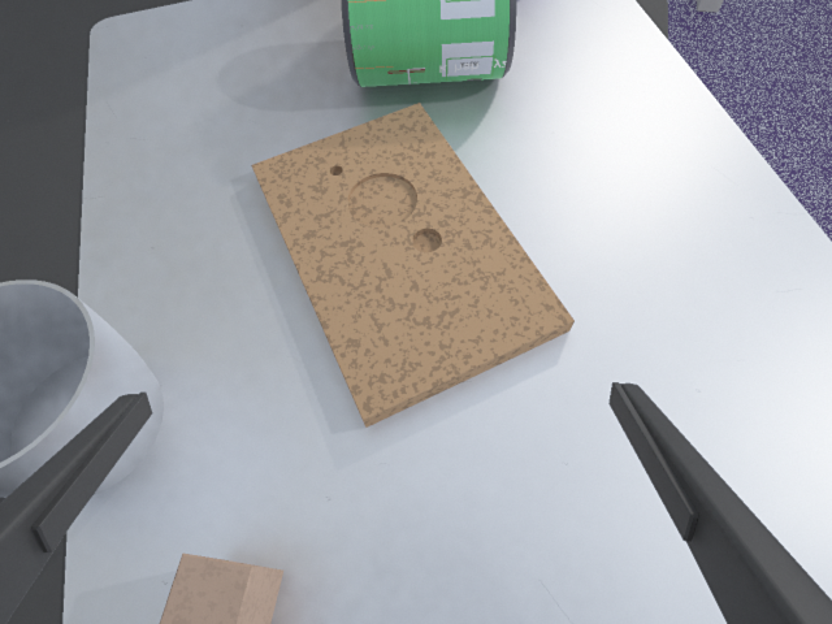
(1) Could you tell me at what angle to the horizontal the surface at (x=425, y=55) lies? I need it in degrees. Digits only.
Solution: 86
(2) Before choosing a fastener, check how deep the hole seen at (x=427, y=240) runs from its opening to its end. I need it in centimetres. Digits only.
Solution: 0.5
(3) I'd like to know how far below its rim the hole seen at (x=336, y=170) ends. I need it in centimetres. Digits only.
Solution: 0.5
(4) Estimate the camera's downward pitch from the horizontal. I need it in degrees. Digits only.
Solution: 62
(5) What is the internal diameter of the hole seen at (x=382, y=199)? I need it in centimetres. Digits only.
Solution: 4.3
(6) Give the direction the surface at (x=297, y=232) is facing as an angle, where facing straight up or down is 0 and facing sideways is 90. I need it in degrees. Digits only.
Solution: 0
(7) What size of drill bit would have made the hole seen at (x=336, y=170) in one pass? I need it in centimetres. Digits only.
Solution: 0.9
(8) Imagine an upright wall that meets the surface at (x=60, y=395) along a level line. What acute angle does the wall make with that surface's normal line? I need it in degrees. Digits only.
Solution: 0
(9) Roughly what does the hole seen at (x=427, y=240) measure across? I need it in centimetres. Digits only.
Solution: 1.7
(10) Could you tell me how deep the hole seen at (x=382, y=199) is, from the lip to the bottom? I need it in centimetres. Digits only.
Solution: 0.3
